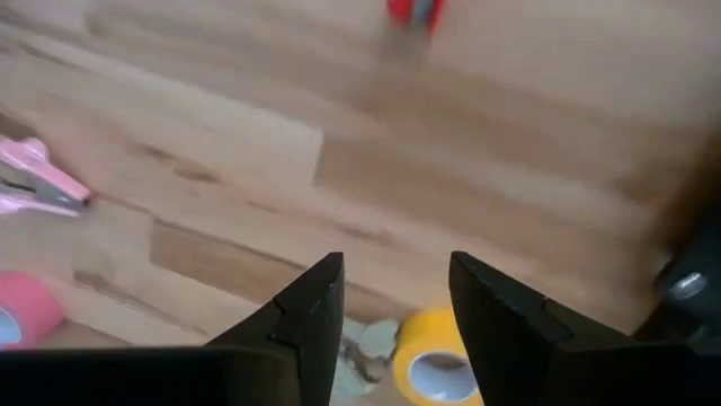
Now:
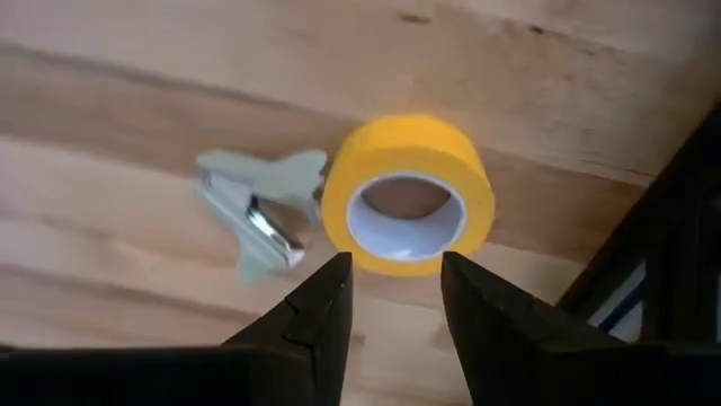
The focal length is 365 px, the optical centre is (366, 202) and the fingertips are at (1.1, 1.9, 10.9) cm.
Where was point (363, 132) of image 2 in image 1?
[421, 318]
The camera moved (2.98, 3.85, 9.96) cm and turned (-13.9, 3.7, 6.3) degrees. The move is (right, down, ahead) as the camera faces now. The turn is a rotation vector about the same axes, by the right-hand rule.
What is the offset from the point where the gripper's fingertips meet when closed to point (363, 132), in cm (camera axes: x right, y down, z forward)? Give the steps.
In image 1: (421, 318)
Lens distortion: small
Without the rotation = (421, 318) rotated by (13.9, -3.7, -6.3) degrees = (402, 220)
Shift in y = 220 - 132 = 88 px
Pixels from centre = 220 - 202 = 18 px
Depth = (focal length · move down - pixels from centre · move ahead) / shift = (365 · 3.85 - 18 · 9.96) / 88 = (1405.25 - 179.28) / 88 = 1225.97 / 88 = 13.9 cm
Right of the camera = (x - centre x) · depth / focal length = (363 - 366) · 13.9 / 365 = -0.1 cm
Down from the camera = (y - centre y) · depth / focal length = (132 - 202) · 13.9 / 365 = -2.7 cm
Offset = (right, down, depth) - fingertips = (-0.1, -2.7, 13.9) - (1.1, 1.9, 10.9) = (-1.2, -4.6, 3.0) cm
Between the fingers? no
